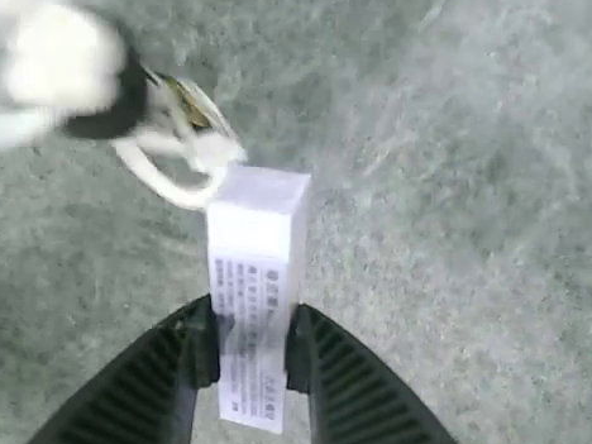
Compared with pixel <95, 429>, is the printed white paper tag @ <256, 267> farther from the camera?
yes
